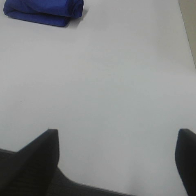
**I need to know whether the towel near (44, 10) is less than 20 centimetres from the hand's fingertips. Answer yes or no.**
no

